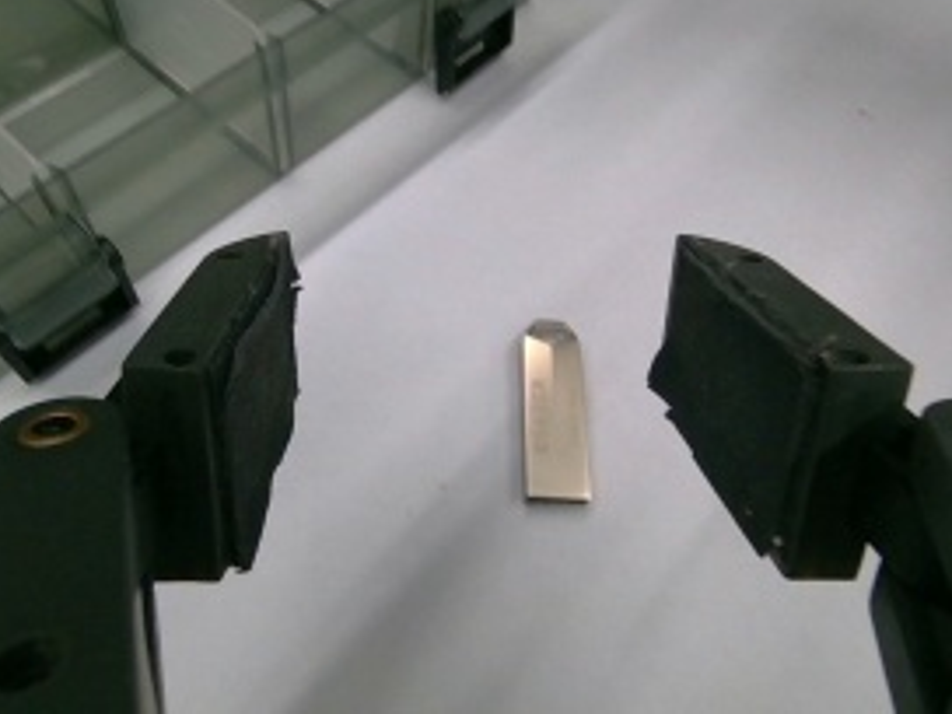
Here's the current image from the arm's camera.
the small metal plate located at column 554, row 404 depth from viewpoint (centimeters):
15.4
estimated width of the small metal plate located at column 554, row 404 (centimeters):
1.2
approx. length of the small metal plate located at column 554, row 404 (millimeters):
37
